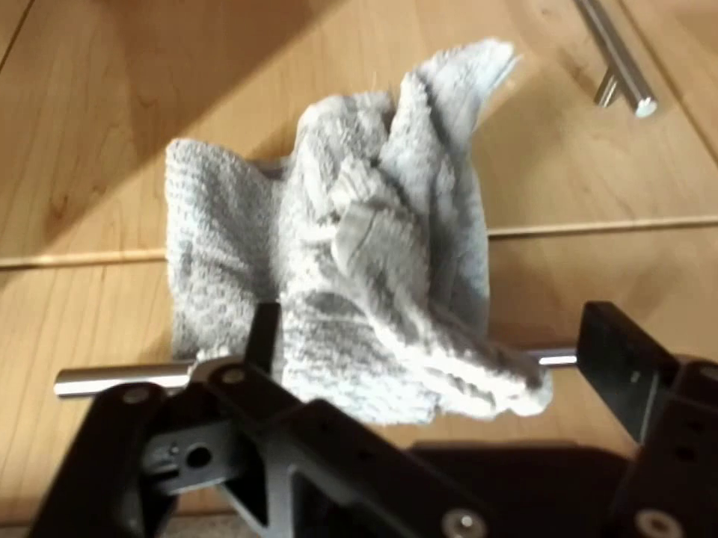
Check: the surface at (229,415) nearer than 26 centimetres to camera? yes
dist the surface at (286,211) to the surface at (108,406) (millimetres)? 162 millimetres
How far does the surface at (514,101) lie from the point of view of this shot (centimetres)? 33.2 centimetres
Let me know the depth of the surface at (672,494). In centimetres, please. 7.7 centimetres
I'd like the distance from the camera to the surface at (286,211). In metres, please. 0.254 metres
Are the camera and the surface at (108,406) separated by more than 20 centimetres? no
